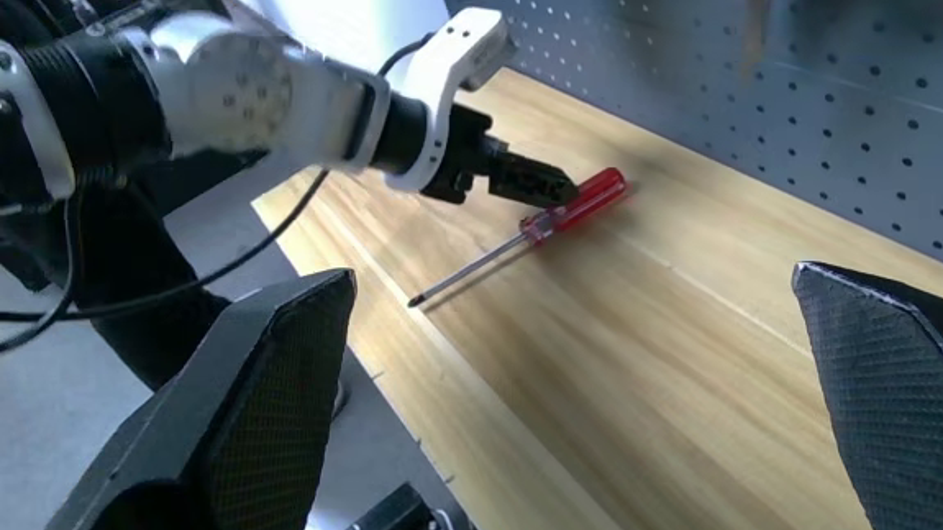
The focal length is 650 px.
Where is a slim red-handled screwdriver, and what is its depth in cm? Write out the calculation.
Location: (607, 187)
Opposite edges: (409, 305), (622, 177)
Size in pixels = √((622 - 409)² + (305 - 177)²) = 249 px
Physical size ≈ 17.9 cm
Distance = focal length · physical size / size in pixels = 650 · 17.9 / 249 = 46.7 cm
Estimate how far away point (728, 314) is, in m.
0.375
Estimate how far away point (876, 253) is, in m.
0.377
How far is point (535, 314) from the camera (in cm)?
41.7
